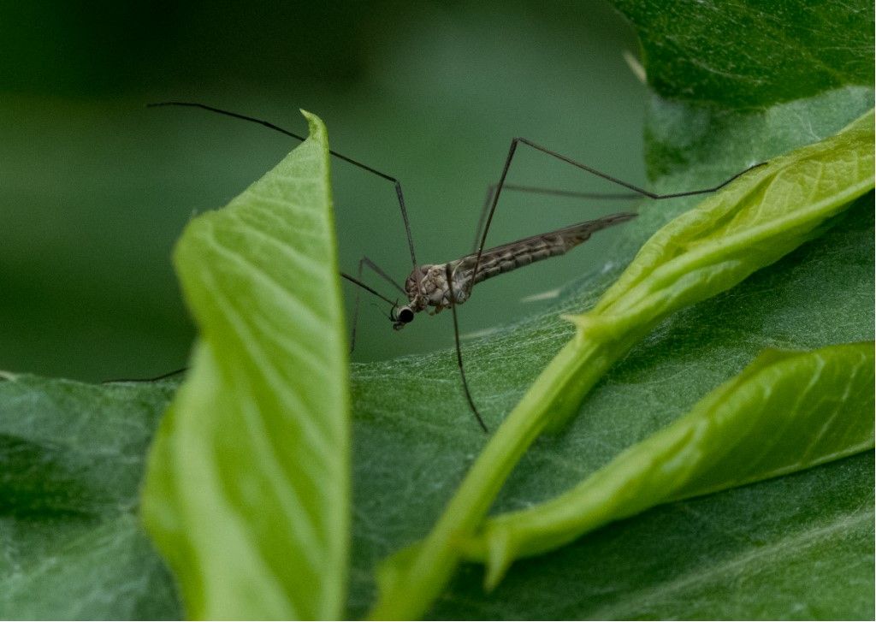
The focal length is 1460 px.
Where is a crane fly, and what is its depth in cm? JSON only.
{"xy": [480, 259], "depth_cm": 11.1}
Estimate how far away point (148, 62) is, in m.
0.112
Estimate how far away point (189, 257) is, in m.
0.066
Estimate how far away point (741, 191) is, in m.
0.078
